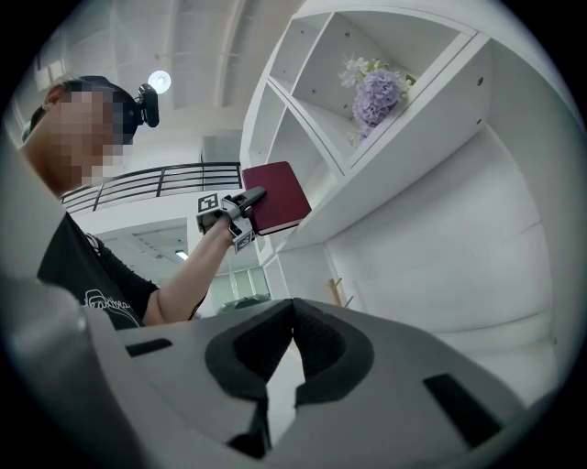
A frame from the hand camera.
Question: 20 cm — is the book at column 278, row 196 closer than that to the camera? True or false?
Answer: false

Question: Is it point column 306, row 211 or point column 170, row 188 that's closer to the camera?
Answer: point column 306, row 211

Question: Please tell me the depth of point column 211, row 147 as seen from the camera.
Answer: around 292.4 cm

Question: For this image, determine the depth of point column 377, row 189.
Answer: around 26.0 cm

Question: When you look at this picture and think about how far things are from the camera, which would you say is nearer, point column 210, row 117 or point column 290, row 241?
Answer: point column 290, row 241

